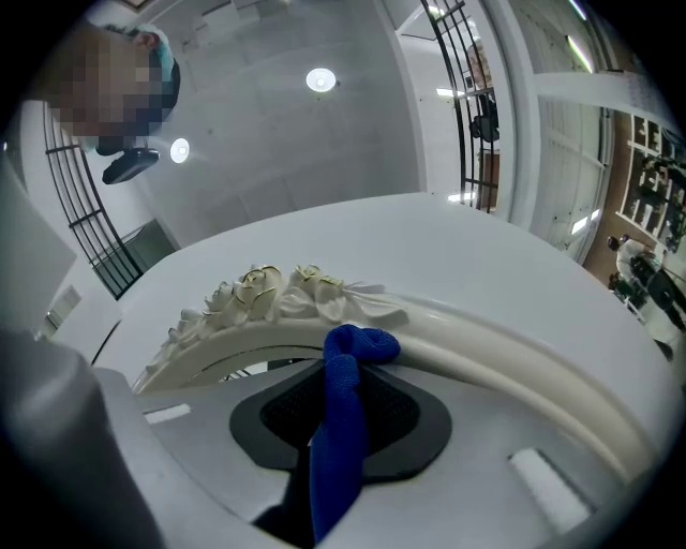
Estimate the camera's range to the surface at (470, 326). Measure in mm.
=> 83
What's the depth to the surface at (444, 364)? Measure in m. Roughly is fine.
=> 0.08
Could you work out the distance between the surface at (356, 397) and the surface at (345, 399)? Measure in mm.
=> 7
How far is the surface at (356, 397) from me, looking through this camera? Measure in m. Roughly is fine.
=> 0.08
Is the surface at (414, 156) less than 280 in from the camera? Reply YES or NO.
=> YES
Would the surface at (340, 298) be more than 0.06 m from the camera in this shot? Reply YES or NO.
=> YES
